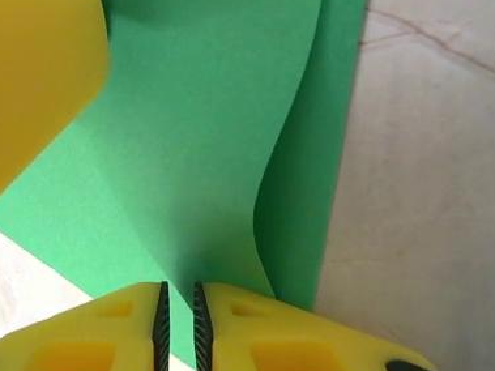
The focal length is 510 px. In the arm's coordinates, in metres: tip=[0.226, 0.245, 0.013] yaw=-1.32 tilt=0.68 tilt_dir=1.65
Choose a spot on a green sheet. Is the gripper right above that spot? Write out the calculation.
Green sheet: at (158, 200)
Where the gripper would land: (195, 296)
Gap right in the picture ≈ -0.008 m
Gap up in the picture ≈ 0.018 m
Picture right, in the arm's axes = (cos(yaw), sin(yaw)) = (cos(-1.32), sin(-1.32)) = (0.248, -0.969)
Picture up, in the arm's axes = (-sin(yaw), cos(yaw)) = (0.969, 0.248)
Move = gap right · picture right + gap up · picture up = -0.008 · (0.248, -0.969) + 0.018 · (0.969, 0.248) = (0.015, 0.012) m
Target = tip + move = (0.226, 0.245) + (0.015, 0.012) = (0.241, 0.257) m
Distance to move = √(0.015² + 0.012²) = 0.019 m
Lined up (within 0.02 m)? 0.019 < 0.02, so yes
